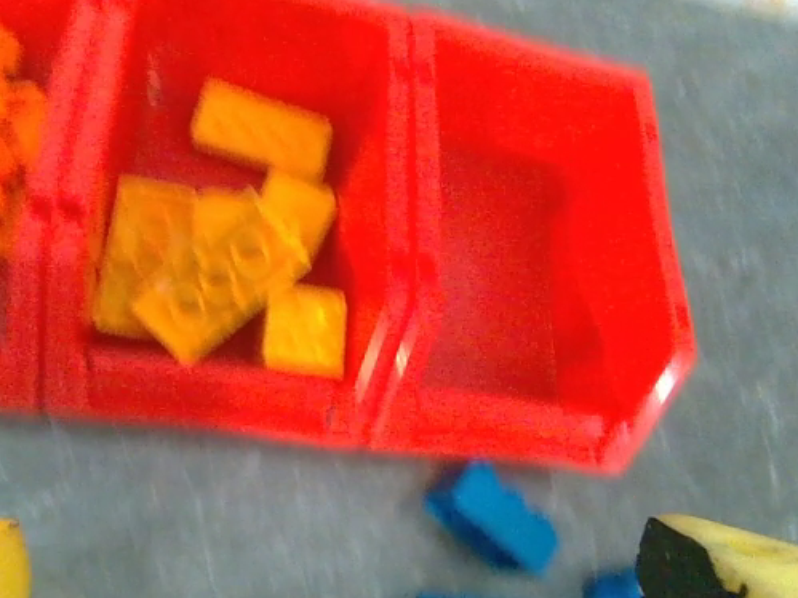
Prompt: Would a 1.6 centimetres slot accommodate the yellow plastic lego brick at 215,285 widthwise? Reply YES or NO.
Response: NO

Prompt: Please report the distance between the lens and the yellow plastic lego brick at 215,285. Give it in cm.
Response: 24

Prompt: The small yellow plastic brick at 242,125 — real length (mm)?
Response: 66

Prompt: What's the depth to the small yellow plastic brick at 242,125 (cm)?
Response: 30

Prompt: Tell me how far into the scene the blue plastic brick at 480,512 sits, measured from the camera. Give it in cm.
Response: 25

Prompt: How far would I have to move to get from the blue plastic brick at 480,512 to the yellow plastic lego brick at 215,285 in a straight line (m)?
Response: 0.14

